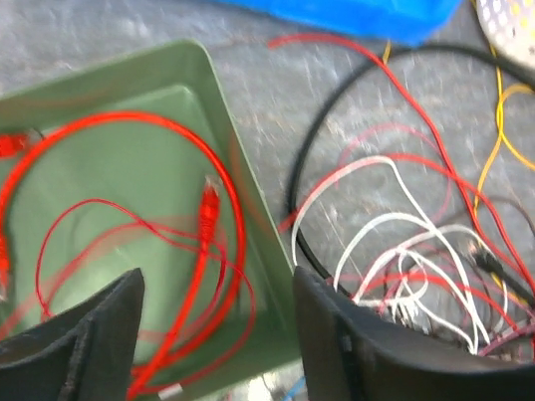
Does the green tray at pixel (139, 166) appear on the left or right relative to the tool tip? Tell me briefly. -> Relative to the gripper, the green tray at pixel (139, 166) is on the left.
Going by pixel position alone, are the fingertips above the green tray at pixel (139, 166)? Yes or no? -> No.
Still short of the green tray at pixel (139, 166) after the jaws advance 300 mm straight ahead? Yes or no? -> No
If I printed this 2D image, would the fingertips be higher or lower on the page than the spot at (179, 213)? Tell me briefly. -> In the 2D image, the fingertips appear lower than the spot at (179, 213).
